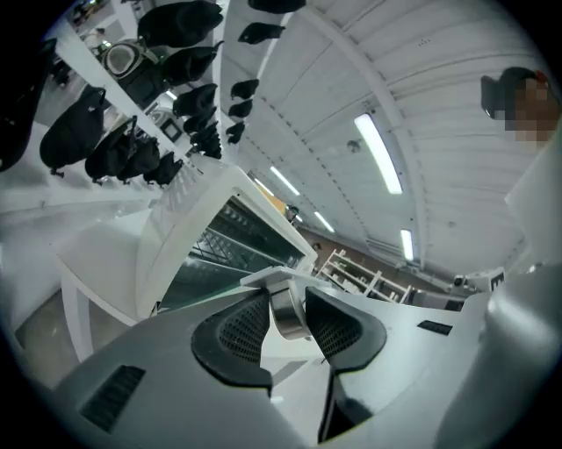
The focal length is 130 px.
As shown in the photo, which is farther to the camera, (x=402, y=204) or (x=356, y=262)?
(x=356, y=262)

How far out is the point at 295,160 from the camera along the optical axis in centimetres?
345.3

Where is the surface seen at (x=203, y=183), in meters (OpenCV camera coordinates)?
(-0.096, -0.047, 0.139)

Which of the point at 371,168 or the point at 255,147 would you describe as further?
the point at 255,147

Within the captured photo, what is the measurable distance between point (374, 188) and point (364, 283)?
9.446 feet

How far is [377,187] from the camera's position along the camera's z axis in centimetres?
231.5

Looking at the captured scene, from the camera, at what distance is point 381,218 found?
9.663ft

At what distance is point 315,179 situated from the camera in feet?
11.975

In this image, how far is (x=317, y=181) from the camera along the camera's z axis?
364.6cm

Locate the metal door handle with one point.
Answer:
[288, 308]

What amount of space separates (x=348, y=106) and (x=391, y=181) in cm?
123.7

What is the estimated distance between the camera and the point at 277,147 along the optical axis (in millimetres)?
3486

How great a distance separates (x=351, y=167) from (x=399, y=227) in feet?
6.232

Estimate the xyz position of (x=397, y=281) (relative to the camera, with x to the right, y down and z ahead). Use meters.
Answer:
(3.369, 1.730, 3.068)

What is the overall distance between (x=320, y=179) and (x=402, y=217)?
7.382 feet

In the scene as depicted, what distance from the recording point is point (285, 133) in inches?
101.22

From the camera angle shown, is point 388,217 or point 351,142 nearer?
point 351,142

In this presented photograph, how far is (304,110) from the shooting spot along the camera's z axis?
1903 millimetres

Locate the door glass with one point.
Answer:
(211, 263)
